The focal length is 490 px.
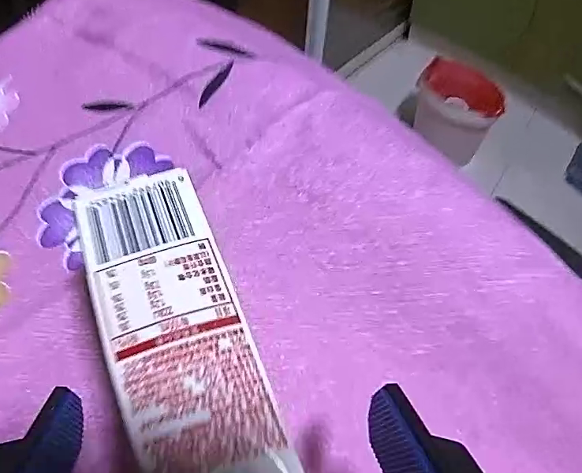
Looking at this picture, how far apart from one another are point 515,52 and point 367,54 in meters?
0.50

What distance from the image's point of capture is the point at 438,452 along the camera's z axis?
8.4cm

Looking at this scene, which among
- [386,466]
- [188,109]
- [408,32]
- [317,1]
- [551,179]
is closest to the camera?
[386,466]

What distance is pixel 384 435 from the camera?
10.2 centimetres

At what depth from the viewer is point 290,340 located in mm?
152

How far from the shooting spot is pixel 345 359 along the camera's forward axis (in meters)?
0.15

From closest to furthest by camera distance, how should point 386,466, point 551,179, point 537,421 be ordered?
point 386,466
point 537,421
point 551,179

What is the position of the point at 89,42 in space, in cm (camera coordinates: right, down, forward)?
(-10.8, -11.0, 24.0)

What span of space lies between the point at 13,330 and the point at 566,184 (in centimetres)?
149.9

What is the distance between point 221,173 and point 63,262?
0.230 ft

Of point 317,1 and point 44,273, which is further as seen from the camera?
point 317,1

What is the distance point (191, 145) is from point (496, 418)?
0.505 feet

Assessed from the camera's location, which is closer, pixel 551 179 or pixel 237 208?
pixel 237 208

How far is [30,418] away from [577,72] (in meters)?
1.61

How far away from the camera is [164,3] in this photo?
0.26m

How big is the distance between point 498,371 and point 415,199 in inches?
2.73

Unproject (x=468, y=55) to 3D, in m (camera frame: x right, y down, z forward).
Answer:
(0.622, -0.621, 1.519)

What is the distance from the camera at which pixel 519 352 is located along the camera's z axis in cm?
14.7

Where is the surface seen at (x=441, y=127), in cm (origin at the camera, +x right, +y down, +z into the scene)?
(40.4, -29.2, 123.8)

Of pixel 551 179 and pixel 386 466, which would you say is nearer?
pixel 386 466

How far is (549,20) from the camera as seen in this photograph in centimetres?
122.2

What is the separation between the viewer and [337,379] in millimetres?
146

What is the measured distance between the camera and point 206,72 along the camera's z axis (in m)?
0.22
